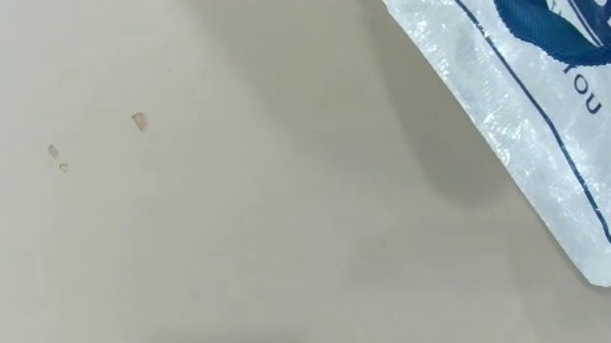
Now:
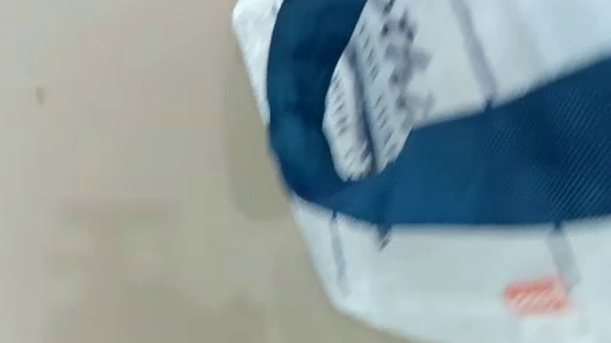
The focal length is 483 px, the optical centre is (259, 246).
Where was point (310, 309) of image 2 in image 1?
[566, 269]
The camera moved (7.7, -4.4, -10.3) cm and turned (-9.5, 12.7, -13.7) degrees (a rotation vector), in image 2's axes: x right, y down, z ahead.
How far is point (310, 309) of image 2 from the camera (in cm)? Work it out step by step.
In image 1: (566, 269)
Lens distortion: too large to triangulate
Depth by eye ≈ 38.1 cm
